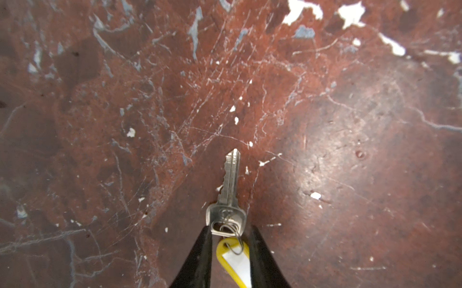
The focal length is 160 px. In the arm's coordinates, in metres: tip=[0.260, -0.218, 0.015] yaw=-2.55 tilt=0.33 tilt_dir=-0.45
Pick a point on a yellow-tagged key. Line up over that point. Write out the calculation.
Yellow-tagged key: at (234, 263)
Going straight down, the gripper lands at: (230, 228)
Gap right in the picture: about 0.002 m
Gap up in the picture: about -0.023 m
Picture right, in the arm's axes = (cos(yaw), sin(yaw)) = (cos(-2.55), sin(-2.55)) = (-0.830, -0.558)
Picture up, in the arm's axes = (-sin(yaw), cos(yaw)) = (0.558, -0.830)
Move = gap right * picture right + gap up * picture up = 0.002 * (-0.830, -0.558) + (-0.023) * (0.558, -0.830) = (-0.014, 0.018) m
New position = tip + move = (0.260, -0.218) + (-0.014, 0.018) = (0.246, -0.200) m
Length of the move = sqrt((-0.014)^2 + 0.018^2) = 0.023 m
Lined up before the move (within 0.02 m)? 0.023 >= 0.02, so no
